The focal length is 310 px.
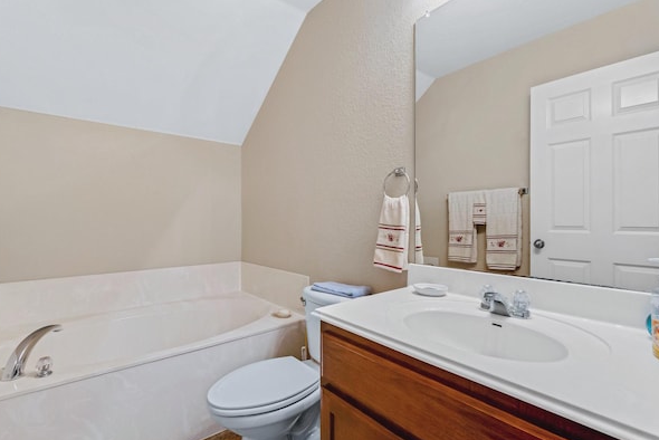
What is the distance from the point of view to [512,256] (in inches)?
43.2

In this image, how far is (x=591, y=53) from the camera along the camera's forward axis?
909mm

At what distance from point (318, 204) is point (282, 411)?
1132mm

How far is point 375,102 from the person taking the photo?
160 centimetres

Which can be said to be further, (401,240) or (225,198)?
(225,198)

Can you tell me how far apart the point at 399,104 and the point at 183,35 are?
149cm

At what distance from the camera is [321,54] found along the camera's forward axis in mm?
1965

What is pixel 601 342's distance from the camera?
736 mm

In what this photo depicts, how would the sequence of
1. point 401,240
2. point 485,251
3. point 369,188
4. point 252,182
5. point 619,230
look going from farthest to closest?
point 252,182 → point 369,188 → point 401,240 → point 485,251 → point 619,230

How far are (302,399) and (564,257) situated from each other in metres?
1.13

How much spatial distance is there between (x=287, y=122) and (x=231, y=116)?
61cm

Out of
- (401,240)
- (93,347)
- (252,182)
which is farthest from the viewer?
(252,182)

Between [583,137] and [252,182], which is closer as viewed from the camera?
[583,137]

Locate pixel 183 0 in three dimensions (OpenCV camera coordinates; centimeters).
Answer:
(-84, -128, 184)

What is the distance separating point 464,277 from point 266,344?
1.28 meters

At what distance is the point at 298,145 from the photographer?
217cm

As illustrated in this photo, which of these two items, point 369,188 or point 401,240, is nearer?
point 401,240

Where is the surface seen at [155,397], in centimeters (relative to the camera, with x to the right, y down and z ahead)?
(-86, 87, 158)

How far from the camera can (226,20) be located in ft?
6.52

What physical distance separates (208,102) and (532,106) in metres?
2.20

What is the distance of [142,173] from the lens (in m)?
2.42

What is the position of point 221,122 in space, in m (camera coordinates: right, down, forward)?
(-0.89, -0.81, 2.62)

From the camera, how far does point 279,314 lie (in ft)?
6.97
